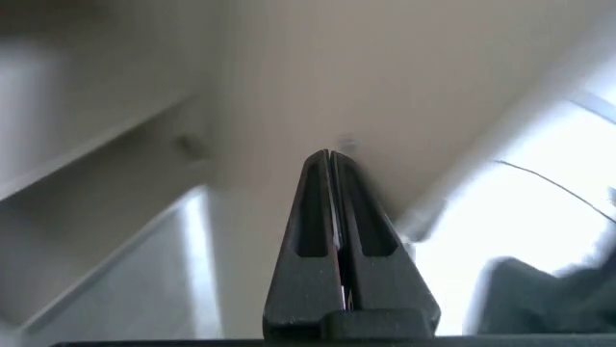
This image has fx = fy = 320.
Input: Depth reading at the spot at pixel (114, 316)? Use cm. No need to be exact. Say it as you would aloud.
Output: Sixty-two centimetres.
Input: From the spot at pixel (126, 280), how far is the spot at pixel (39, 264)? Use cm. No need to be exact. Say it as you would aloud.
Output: Seventeen centimetres.
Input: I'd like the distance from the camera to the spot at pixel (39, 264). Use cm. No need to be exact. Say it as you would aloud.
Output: Fifty-three centimetres.
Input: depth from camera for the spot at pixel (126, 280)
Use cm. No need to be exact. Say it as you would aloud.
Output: Sixty-six centimetres.
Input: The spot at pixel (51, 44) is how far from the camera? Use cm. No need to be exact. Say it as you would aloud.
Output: Forty-five centimetres.
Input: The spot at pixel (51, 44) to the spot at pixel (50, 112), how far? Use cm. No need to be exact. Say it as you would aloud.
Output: Thirteen centimetres.
